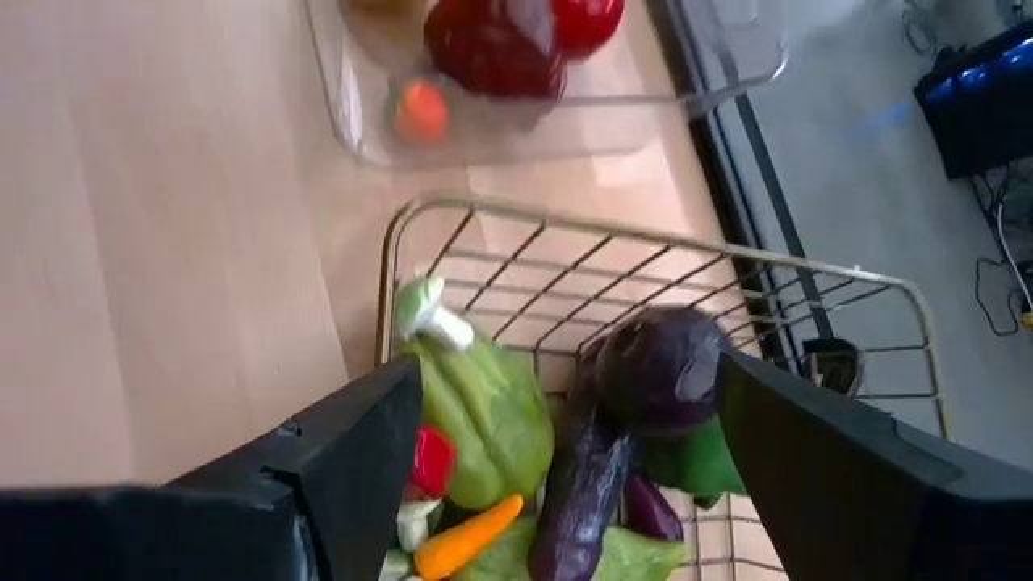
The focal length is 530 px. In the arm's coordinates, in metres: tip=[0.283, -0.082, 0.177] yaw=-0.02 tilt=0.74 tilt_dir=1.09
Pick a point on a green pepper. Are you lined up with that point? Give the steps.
Green pepper: at (476, 410)
Spot straight below the gripper: (399, 418)
Gap right in the picture ≈ 0.023 m
Gap up in the picture ≈ 0.001 m
Picture right, in the arm's axes = (cos(yaw), sin(yaw)) = (cos(-0.02), sin(-0.02)) = (1.000, -0.020)
Picture up, in the arm's axes = (-sin(yaw), cos(yaw)) = (0.020, 1.000)
Move = gap right · picture right + gap up · picture up = 0.023 · (1.000, -0.020) + 0.001 · (0.020, 1.000) = (0.023, 0.001) m
Goal = tip + move = (0.283, -0.082) + (0.023, 0.001) = (0.306, -0.081) m
Length of the move = √(0.023² + 0.001²) = 0.023 m
Lined up (within 0.02 m)? 0.023 ≥ 0.02, so no
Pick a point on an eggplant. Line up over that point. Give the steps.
Eggplant: at (656, 372)
Spot straight below the gripper: (399, 418)
Gap right in the picture ≈ 0.099 m
Gap up in the picture ≈ 0.020 m
Picture right, in the arm's axes = (cos(yaw), sin(yaw)) = (cos(-0.02), sin(-0.02)) = (1.000, -0.020)
Picture up, in the arm's axes = (-sin(yaw), cos(yaw)) = (0.020, 1.000)
Move = gap right · picture right + gap up · picture up = 0.099 · (1.000, -0.020) + 0.020 · (0.020, 1.000) = (0.099, 0.018) m
Goal = tip + move = (0.283, -0.082) + (0.099, 0.018) = (0.382, -0.064) m
Length of the move = √(0.099² + 0.018²) = 0.101 m
Lined up to begin with (within 0.02 m)? 0.101 ≥ 0.02, so no
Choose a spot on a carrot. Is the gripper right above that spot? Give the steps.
Carrot: at (468, 541)
Spot straight below the gripper: (399, 418)
Gap right in the picture ≈ 0.026 m
Gap up in the picture ≈ -0.053 m
Picture right, in the arm's axes = (cos(yaw), sin(yaw)) = (cos(-0.02), sin(-0.02)) = (1.000, -0.020)
Picture up, in the arm's axes = (-sin(yaw), cos(yaw)) = (0.020, 1.000)
Move = gap right · picture right + gap up · picture up = 0.026 · (1.000, -0.020) + (-0.053) · (0.020, 1.000) = (0.025, -0.054) m
Goal = tip + move = (0.283, -0.082) + (0.025, -0.054) = (0.308, -0.136) m
Length of the move = √(0.025² + (-0.054)²) = 0.060 m
Lined up (within 0.02 m)? 0.060 ≥ 0.02, so no
